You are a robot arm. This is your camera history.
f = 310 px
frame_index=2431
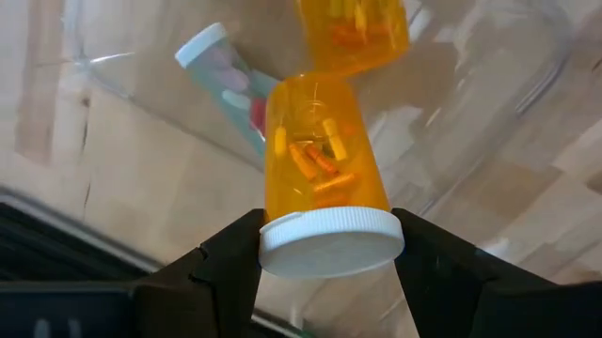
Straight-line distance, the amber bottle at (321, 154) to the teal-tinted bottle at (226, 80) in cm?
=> ~9.5 centimeters
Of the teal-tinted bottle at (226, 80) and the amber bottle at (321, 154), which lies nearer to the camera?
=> the amber bottle
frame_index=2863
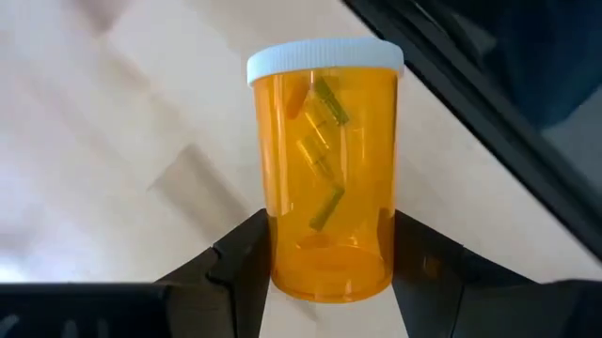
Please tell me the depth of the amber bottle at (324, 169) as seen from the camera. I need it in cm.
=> ~8.3 centimeters
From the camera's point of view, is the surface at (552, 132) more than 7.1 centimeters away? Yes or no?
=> yes
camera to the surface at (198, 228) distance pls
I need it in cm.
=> ~16.1 centimeters
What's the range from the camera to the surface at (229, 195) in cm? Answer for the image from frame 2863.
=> ~15.8 centimeters
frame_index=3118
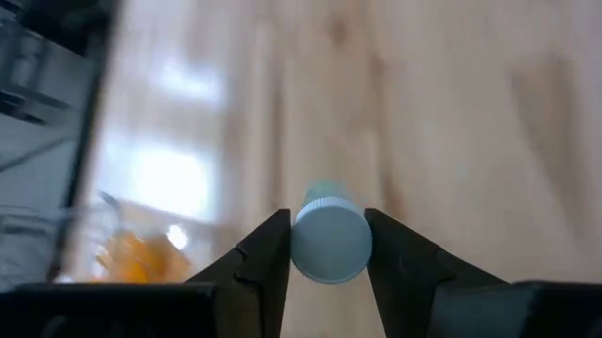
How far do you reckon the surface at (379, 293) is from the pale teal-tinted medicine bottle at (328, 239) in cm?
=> ~2.1 centimeters
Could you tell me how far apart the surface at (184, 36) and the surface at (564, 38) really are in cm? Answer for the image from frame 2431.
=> ~18.6 centimeters
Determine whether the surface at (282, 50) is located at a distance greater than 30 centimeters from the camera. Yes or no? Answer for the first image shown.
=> no
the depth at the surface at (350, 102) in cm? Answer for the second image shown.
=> ~8.0 centimeters
